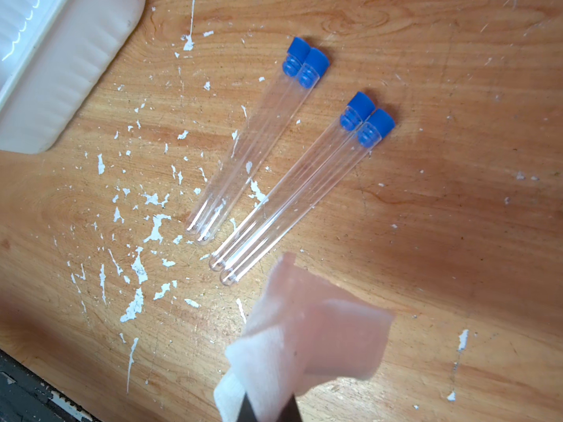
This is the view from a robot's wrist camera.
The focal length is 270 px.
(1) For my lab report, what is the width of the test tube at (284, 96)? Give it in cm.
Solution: Looks like 3 cm.
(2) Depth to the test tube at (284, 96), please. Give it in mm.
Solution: Roughly 206 mm.
